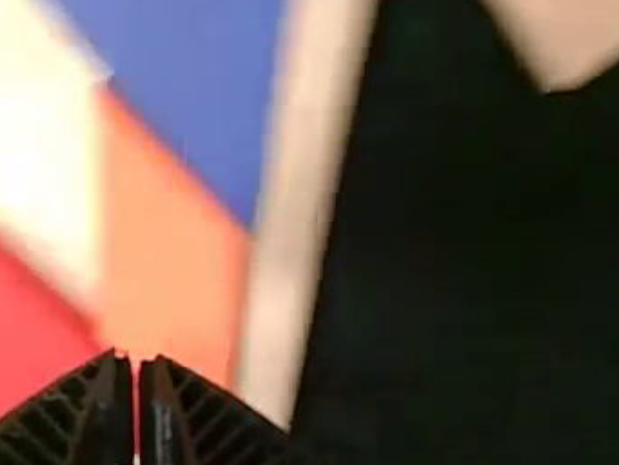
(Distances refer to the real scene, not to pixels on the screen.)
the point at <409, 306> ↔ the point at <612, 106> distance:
4.8 cm
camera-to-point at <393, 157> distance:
14.5 cm
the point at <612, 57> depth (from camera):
13.9 cm
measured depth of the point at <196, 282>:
15.4 cm
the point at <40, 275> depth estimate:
15.1 cm
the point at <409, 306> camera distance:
16.1 cm
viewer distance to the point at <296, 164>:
14.3 cm
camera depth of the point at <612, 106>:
14.4 cm
